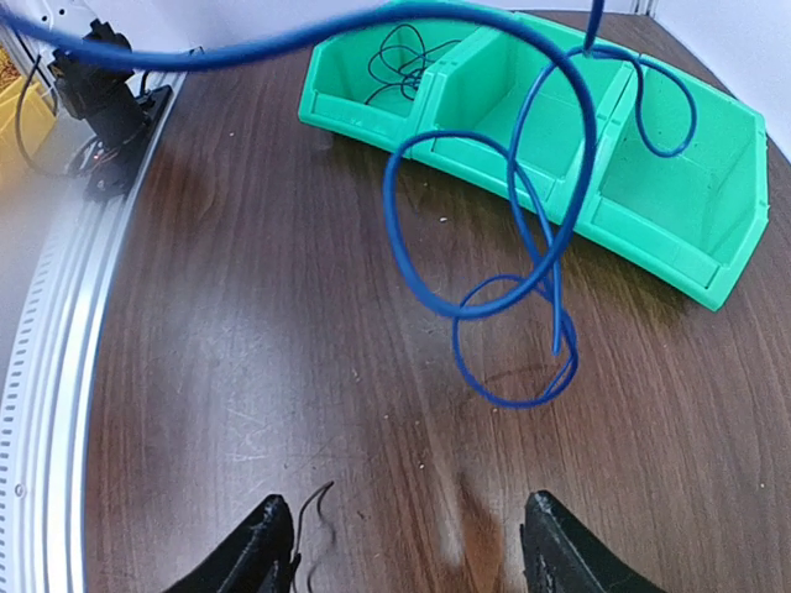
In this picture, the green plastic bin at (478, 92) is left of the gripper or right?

right

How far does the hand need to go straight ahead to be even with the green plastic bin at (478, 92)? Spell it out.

twenty-nine centimetres

